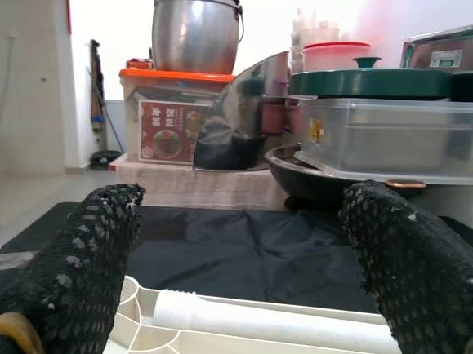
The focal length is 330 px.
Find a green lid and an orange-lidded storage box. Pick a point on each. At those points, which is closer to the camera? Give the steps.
Green lid: at (332, 80), depth ≈ 62.0 cm
Orange-lidded storage box: at (167, 103), depth ≈ 95.0 cm
Depths: 62.0 < 95.0
Closer to the camera: green lid
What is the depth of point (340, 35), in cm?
120.6
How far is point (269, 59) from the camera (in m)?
0.97
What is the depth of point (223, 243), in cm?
51.2
